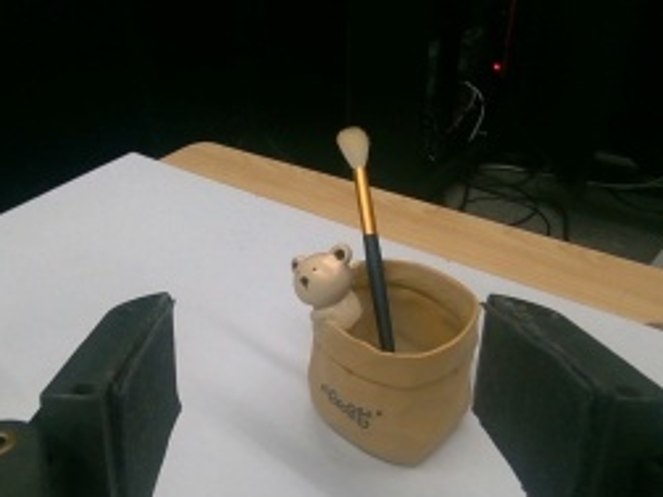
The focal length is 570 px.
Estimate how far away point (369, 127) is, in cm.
151.1
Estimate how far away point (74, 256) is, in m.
0.49
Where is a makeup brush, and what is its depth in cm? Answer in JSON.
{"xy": [351, 138], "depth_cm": 29.0}
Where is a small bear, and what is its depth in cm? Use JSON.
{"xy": [322, 269], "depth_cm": 25.6}
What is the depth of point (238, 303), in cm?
41.1
